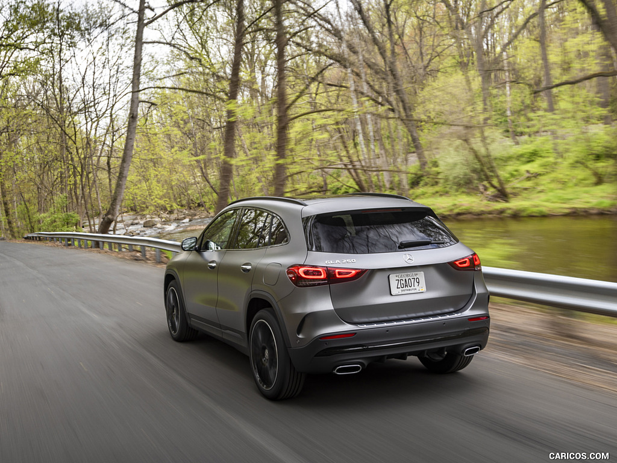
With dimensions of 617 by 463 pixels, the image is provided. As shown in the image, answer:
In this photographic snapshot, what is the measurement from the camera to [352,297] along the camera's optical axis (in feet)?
13.2

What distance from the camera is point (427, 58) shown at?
28.3 meters

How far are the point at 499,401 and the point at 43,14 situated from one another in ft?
94.8

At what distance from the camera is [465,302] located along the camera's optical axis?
437 cm

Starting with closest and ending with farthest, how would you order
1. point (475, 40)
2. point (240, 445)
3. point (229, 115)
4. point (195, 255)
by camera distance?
point (240, 445) < point (195, 255) < point (229, 115) < point (475, 40)

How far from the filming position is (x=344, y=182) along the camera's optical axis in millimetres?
16125

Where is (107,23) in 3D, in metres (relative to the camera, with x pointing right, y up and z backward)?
(-5.98, 6.19, -16.92)

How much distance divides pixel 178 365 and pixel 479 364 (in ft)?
9.53

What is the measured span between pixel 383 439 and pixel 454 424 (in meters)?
0.54

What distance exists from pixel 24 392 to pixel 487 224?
61.3ft

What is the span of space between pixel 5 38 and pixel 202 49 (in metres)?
17.1

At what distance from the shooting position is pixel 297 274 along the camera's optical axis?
4.12 metres

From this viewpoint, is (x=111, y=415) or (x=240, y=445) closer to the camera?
(x=240, y=445)

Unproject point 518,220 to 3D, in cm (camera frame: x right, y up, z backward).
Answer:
(809, 43, -2191)

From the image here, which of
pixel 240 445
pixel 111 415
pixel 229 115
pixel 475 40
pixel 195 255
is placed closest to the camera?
pixel 240 445

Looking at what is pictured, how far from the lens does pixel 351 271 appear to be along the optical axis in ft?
13.3

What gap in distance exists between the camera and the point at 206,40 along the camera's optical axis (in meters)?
18.1

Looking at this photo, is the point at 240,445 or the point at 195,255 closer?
the point at 240,445

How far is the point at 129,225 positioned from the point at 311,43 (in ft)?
125

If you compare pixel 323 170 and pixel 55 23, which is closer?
pixel 323 170

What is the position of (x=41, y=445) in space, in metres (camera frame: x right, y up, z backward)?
(-1.77, -1.43, -3.79)

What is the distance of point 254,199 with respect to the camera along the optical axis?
5.55 meters

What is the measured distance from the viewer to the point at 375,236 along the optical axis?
169 inches
